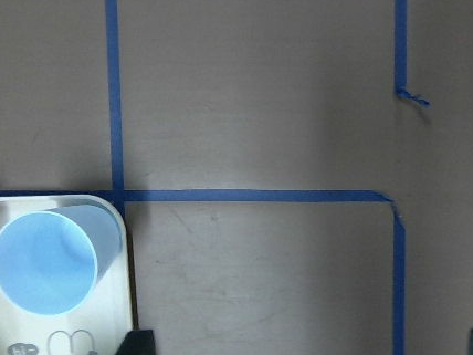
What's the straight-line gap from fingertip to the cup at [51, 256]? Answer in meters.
0.311 meters

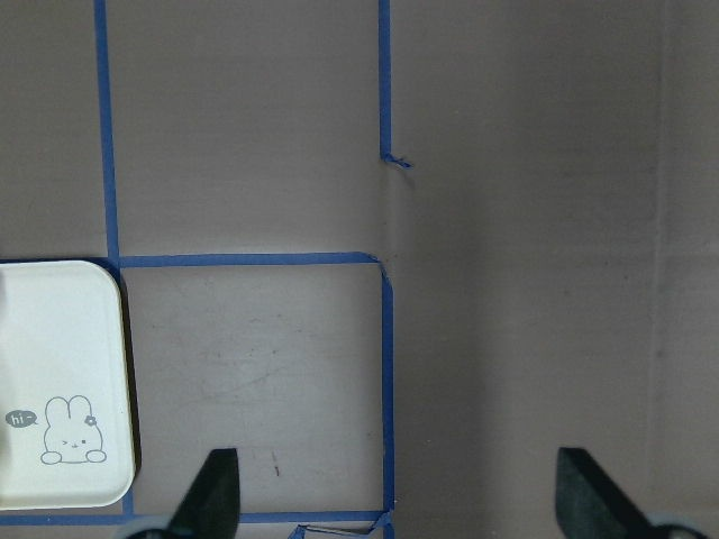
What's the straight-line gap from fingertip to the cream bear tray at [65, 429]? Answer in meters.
0.429 meters

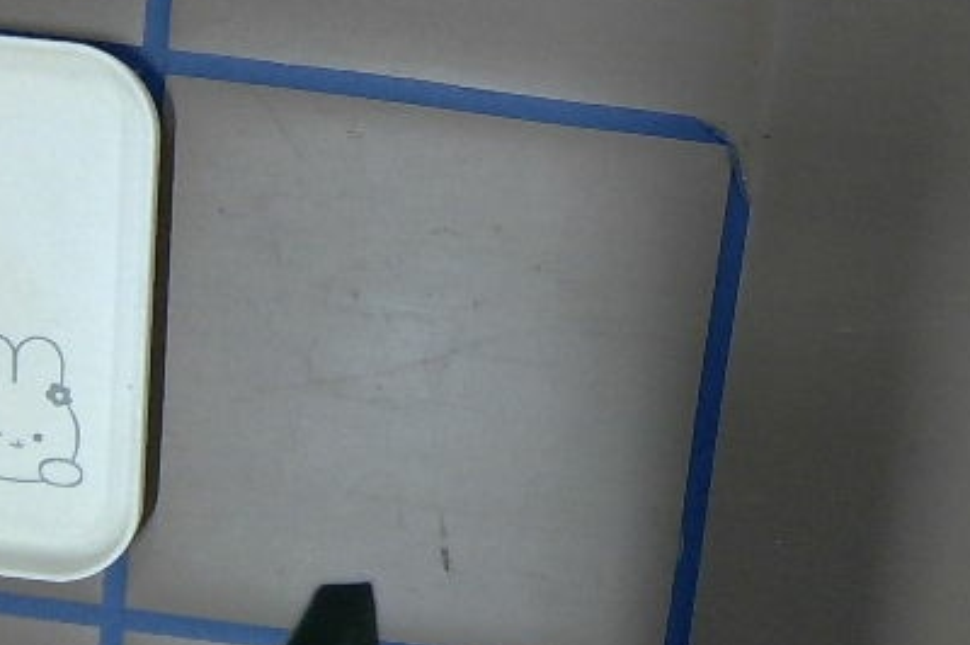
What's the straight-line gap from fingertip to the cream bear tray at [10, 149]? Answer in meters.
0.410 meters

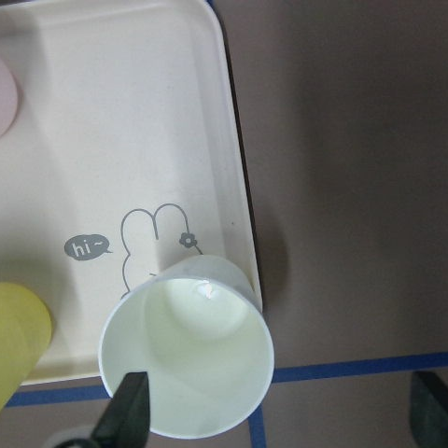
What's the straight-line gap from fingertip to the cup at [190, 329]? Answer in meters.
0.112 meters

